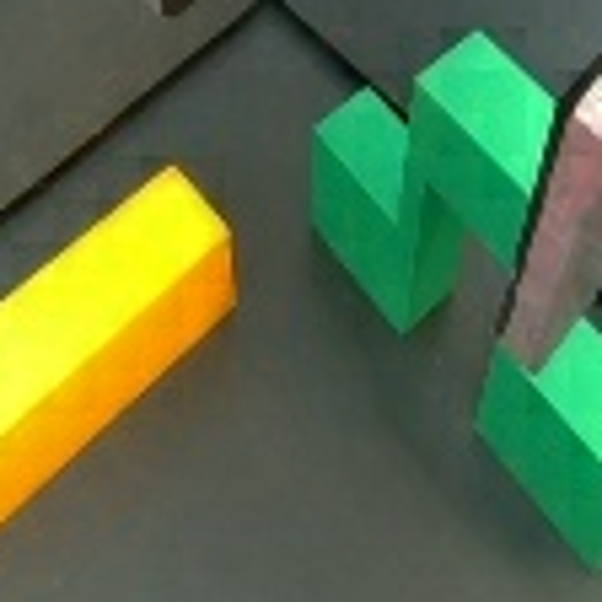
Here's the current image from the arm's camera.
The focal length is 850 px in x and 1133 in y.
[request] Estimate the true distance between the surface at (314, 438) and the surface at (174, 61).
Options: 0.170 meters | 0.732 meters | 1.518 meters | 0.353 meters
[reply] 0.170 meters
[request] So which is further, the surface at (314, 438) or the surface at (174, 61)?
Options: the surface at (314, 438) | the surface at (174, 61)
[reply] the surface at (174, 61)
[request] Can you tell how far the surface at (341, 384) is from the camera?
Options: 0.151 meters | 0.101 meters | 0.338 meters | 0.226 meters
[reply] 0.338 meters
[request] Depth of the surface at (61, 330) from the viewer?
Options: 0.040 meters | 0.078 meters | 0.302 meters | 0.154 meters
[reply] 0.302 meters
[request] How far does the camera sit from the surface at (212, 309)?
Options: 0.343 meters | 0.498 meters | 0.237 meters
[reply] 0.343 meters
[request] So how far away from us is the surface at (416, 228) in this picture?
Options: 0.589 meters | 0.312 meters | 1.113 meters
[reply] 0.312 meters
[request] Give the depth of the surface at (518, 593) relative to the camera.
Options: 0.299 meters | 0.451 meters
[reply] 0.299 meters
